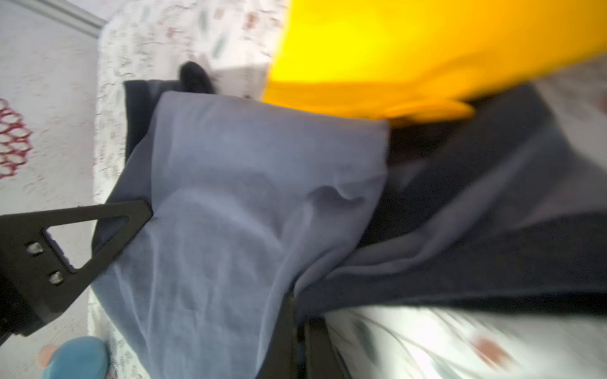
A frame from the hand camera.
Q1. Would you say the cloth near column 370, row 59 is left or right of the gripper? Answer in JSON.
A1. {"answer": "right"}

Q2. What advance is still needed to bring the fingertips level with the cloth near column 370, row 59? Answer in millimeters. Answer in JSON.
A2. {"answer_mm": 61}

